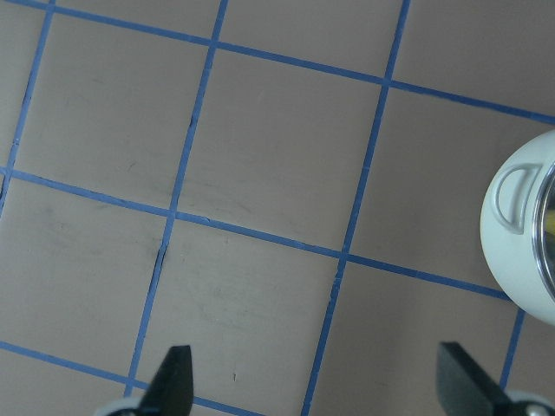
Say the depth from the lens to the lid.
39.5 cm
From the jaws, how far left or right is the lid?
right by 24.3 cm
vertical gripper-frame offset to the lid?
up by 0.8 cm
